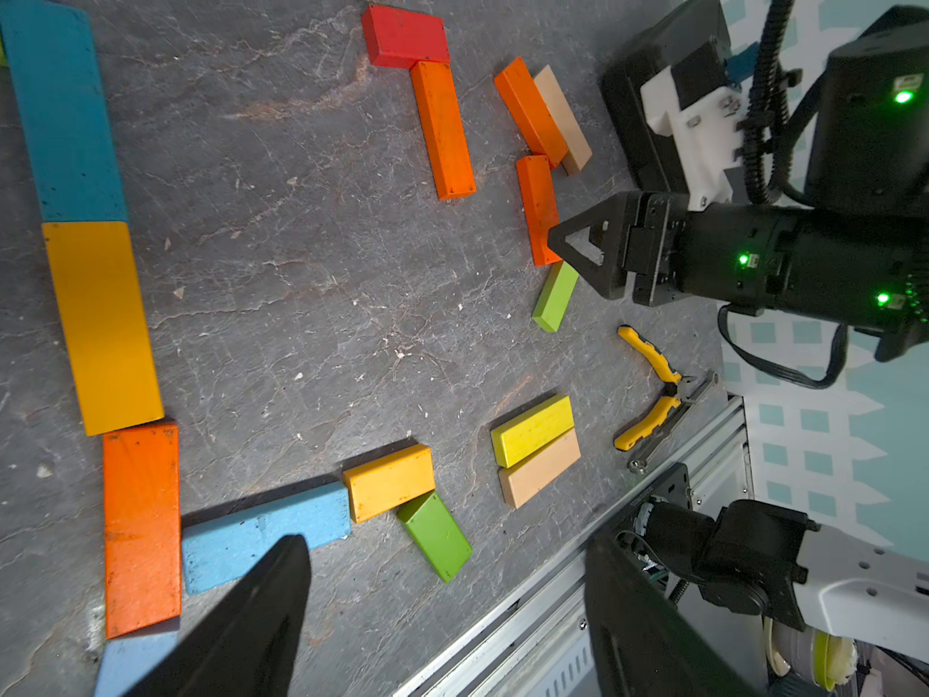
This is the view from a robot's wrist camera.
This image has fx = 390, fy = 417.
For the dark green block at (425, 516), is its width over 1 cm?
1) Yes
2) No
1)
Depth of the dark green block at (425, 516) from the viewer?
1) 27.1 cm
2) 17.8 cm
1)
